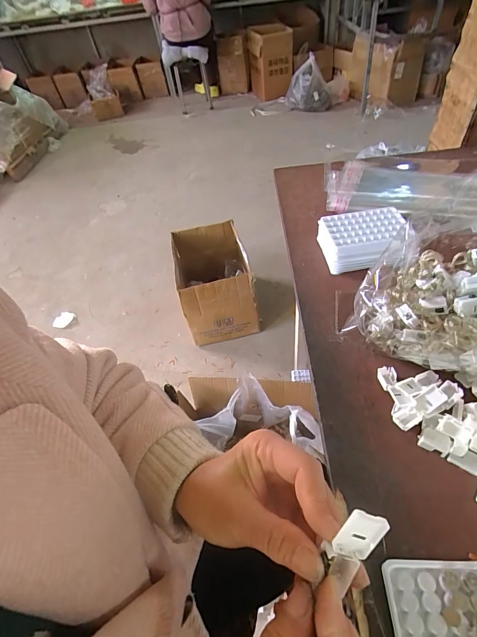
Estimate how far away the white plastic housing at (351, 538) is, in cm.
16.9
